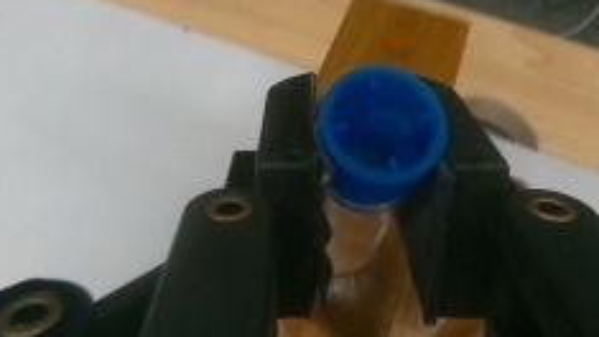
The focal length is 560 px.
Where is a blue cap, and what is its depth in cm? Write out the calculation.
Pixel: (383, 131)
Opposite edges: (382, 67), (382, 205)
Size in pixels = 205 - 67 = 138 px
True size ≈ 2.0 cm
Distance = focal length * true size / size in pixels = 560 * 2.0 / 138 = 8.1 cm
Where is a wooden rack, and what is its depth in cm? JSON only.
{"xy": [398, 44], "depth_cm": 15.5}
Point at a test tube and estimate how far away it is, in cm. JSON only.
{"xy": [355, 231], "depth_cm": 8.5}
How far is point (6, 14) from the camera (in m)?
0.277
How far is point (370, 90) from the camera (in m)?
0.084
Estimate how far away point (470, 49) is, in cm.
30.1
